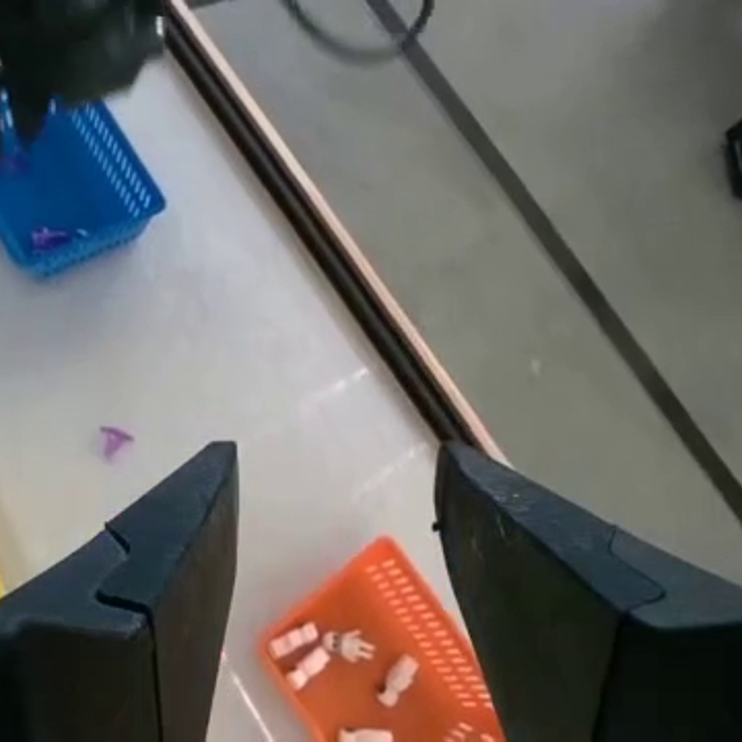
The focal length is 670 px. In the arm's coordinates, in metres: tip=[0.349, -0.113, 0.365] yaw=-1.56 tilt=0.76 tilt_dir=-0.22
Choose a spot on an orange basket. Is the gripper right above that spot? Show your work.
Orange basket: at (380, 600)
Going straight down, the gripper lands at: (186, 594)
Error right in the picture ~ 0.136 m
Error up in the picture ~ -0.001 m
Picture right, in the arm's axes = (cos(yaw), sin(yaw)) = (cos(-1.56), sin(-1.56)) = (0.011, -1.000)
Picture up, in the arm's axes = (-sin(yaw), cos(yaw)) = (1.000, 0.011)
Move = error right * picture right + error up * picture up = 0.136 * (0.011, -1.000) + (-0.001) * (1.000, 0.011) = (0.000, -0.136) m
Goal = tip + move = (0.349, -0.113) + (0.000, -0.136) = (0.349, -0.249) m
Distance to move = sqrt(0.000**2 + (-0.136)**2) = 0.136 m
Lined up (within 0.02 m)? 0.136 >= 0.02, so no
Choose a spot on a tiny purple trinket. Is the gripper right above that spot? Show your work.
Tiny purple trinket: at (114, 435)
Going straight down, the gripper lands at: (186, 594)
Error right in the picture ~ -0.058 m
Error up in the picture ~ 0.105 m
Picture right, in the arm's axes = (cos(yaw), sin(yaw)) = (cos(-1.56), sin(-1.56)) = (0.011, -1.000)
Picture up, in the arm's axes = (-sin(yaw), cos(yaw)) = (1.000, 0.011)
Move = error right * picture right + error up * picture up = -0.058 * (0.011, -1.000) + 0.105 * (1.000, 0.011) = (0.104, 0.059) m
Goal = tip + move = (0.349, -0.113) + (0.104, 0.059) = (0.453, -0.054) m
Distance to move = sqrt(0.104**2 + 0.059**2) = 0.120 m
Lined up (within 0.02 m)? 0.120 >= 0.02, so no
